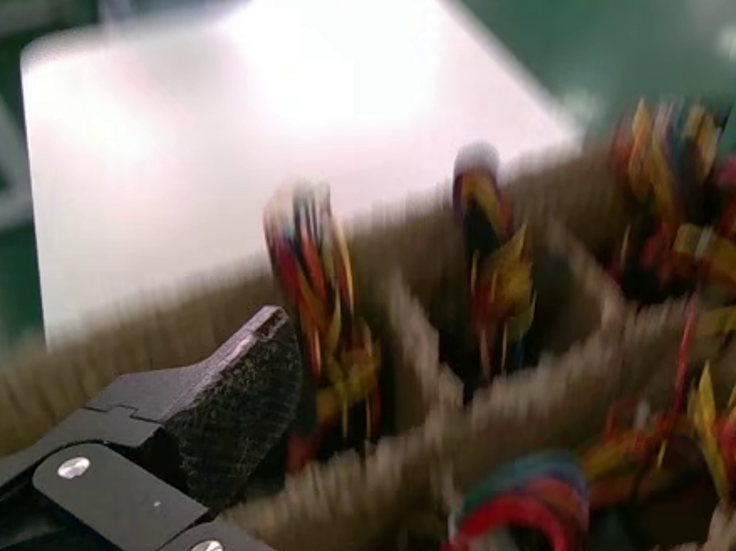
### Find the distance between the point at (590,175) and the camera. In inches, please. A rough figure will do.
It's 14 in away.

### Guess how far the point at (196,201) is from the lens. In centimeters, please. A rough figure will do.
About 79 cm.

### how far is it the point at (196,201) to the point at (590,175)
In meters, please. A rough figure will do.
Estimated: 0.52 m.

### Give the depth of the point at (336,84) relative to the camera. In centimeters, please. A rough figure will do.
Close to 89 cm.

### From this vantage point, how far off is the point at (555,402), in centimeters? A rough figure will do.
Looks like 31 cm.

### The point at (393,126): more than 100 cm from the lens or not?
no

